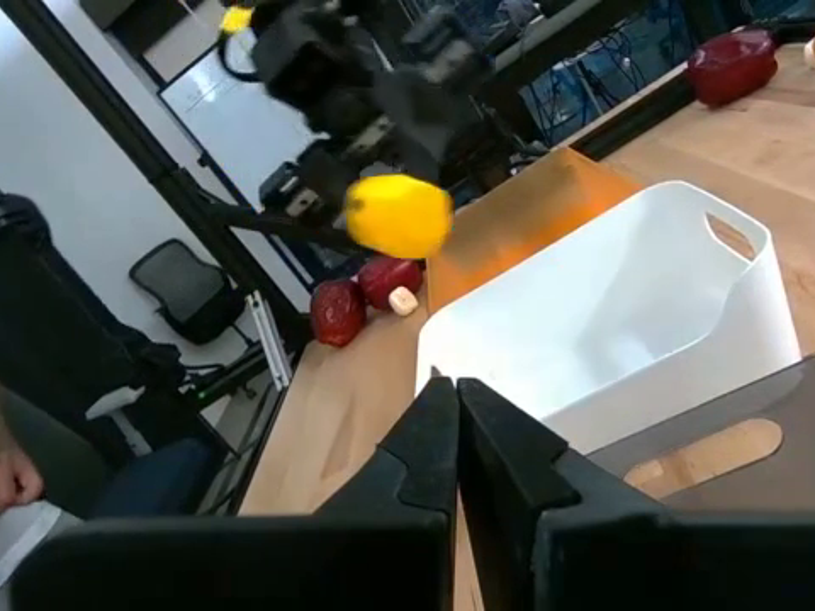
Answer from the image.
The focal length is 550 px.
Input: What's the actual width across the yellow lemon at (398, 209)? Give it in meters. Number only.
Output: 0.061
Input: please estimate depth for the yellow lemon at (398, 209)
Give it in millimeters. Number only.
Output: 308
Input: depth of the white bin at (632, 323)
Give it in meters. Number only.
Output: 0.389
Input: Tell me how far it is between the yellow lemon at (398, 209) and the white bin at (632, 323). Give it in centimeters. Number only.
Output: 19.3
